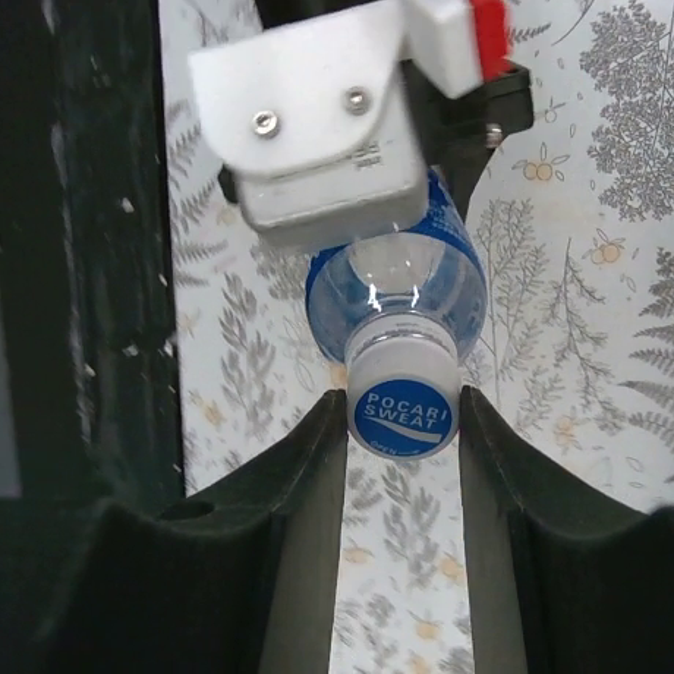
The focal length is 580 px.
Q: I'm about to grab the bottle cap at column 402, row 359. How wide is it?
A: 2.8 cm
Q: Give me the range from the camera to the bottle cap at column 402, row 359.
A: 14.1 cm
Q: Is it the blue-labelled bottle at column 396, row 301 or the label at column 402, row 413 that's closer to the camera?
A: The label
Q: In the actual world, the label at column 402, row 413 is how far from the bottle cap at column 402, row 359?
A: 1.3 cm
